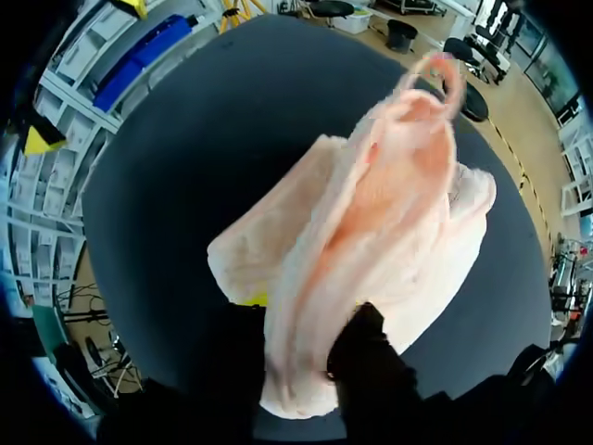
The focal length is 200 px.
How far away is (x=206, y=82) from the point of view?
0.239m

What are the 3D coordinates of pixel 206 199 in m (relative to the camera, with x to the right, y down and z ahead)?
(-0.106, -0.022, 0.201)

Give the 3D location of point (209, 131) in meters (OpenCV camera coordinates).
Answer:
(-0.119, -0.116, 0.217)

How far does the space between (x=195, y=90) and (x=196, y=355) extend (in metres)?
0.395

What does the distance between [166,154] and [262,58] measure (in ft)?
0.694

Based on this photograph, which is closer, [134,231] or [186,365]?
[186,365]

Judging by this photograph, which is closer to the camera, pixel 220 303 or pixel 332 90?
pixel 220 303

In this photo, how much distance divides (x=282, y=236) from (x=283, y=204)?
0.097ft

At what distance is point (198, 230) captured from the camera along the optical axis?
19.6 cm

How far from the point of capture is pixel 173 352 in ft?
0.583

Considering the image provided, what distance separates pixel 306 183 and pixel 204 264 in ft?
0.449

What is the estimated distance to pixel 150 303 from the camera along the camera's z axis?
19.3 cm

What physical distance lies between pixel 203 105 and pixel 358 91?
0.219 metres

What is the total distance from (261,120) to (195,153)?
0.096m

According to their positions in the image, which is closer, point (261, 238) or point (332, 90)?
point (261, 238)

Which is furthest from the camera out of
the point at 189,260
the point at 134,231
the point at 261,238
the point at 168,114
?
the point at 168,114

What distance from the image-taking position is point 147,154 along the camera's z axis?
23.4 cm

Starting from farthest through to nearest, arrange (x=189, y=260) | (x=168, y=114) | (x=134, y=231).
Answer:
(x=168, y=114)
(x=134, y=231)
(x=189, y=260)

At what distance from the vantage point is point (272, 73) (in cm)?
21.9

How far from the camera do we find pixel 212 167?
0.206 m

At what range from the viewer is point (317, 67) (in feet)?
0.695

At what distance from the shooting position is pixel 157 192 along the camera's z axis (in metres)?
0.217

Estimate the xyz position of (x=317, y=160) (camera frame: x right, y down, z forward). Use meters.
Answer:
(0.015, -0.054, 0.174)
